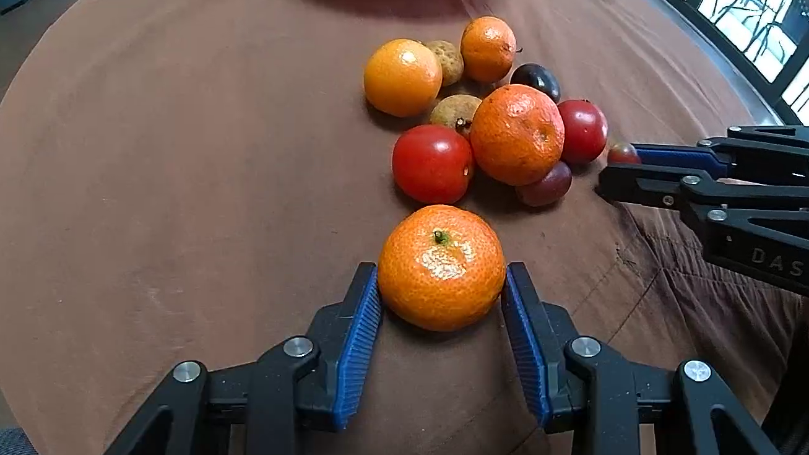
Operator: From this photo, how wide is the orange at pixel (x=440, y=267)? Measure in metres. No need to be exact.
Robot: 0.04 metres
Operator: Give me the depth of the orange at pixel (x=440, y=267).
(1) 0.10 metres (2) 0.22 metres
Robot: 1
